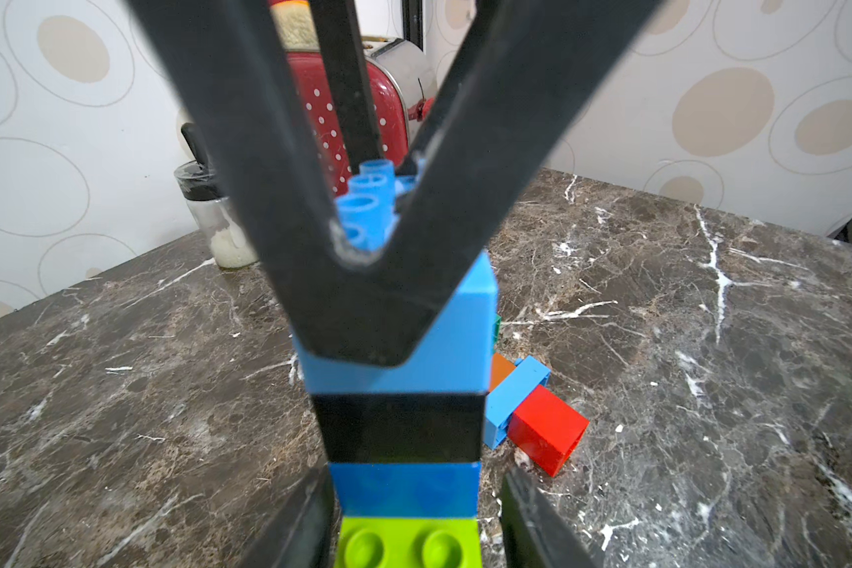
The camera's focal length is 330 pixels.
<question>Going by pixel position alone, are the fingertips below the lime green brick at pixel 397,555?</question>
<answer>no</answer>
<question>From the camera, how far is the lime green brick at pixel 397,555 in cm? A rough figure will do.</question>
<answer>~7cm</answer>
